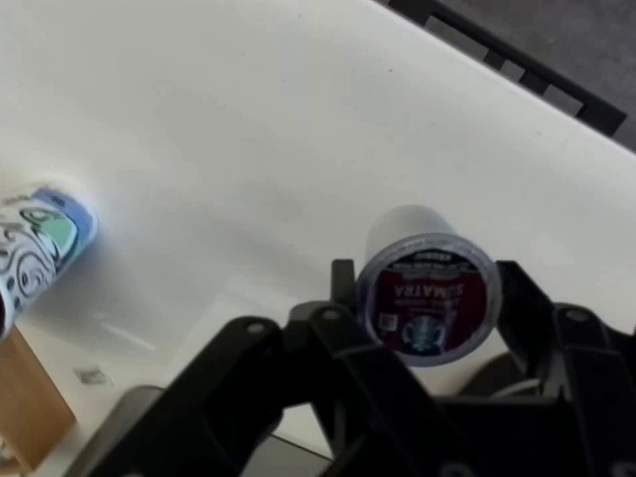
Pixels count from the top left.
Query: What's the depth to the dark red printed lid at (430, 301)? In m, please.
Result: around 0.154 m
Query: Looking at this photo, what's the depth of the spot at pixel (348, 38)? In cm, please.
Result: around 30.0 cm
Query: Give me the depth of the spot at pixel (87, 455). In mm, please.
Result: around 386 mm
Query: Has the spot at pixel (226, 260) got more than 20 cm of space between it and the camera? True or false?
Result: true
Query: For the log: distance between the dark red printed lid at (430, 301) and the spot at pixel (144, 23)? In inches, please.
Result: around 10.6 in
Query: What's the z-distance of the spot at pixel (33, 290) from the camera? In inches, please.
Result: around 12.1 in
